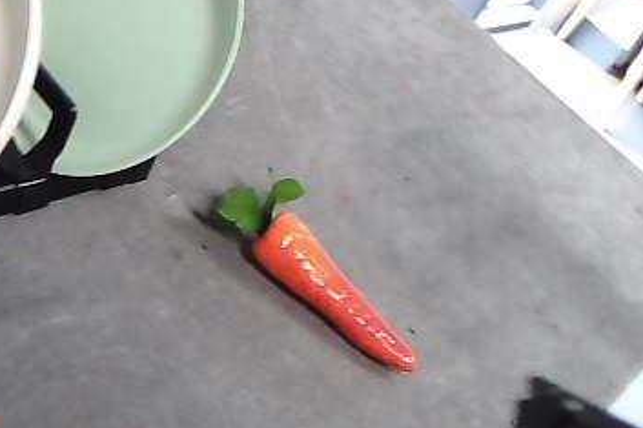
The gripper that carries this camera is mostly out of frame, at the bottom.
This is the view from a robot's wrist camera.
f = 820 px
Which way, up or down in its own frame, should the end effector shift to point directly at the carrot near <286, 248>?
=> Down.
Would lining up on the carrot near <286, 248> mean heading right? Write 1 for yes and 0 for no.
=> 1
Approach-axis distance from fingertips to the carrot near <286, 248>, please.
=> 404 mm.
